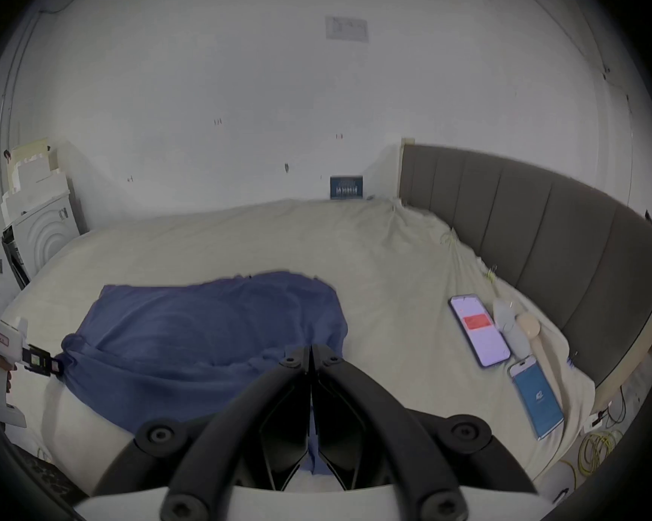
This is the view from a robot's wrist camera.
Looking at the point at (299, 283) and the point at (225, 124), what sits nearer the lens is the point at (299, 283).
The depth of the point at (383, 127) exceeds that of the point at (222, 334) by 62.6 cm.
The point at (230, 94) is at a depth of 76.8 cm.
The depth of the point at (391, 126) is 95.1 cm.
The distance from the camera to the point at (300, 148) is 96.7 cm.
